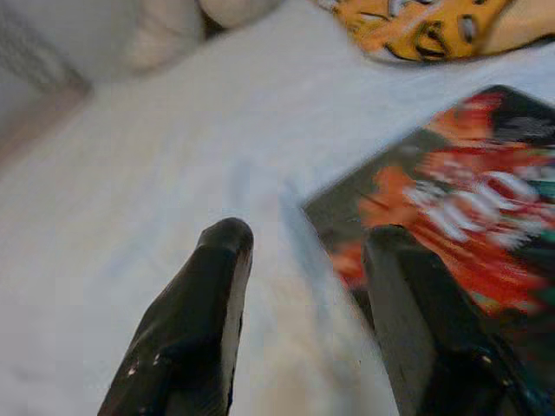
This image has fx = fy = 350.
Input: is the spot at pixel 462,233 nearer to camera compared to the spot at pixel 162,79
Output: Yes
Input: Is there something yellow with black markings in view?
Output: Yes, there is a yellow item with black markings at the top right.
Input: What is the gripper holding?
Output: Nothing, it's empty.
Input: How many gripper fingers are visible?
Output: There are two gripper fingers visible.
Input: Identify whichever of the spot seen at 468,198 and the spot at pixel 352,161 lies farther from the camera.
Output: spot at pixel 352,161
